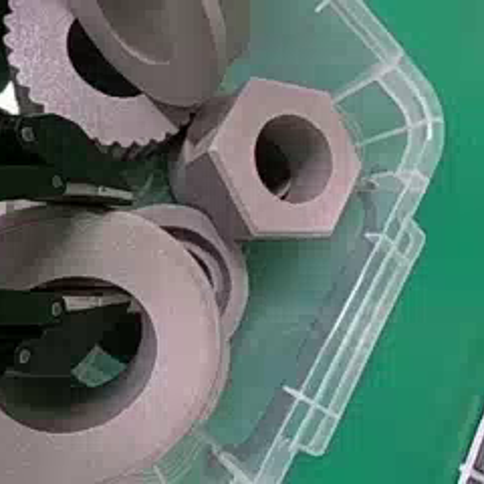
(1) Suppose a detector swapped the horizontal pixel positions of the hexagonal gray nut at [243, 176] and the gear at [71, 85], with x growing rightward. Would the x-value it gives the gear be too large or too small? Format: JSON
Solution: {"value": "too large"}
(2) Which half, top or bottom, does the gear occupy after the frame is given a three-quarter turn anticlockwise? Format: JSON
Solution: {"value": "top"}
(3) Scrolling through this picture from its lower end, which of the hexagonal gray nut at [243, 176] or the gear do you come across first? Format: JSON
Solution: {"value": "the hexagonal gray nut"}
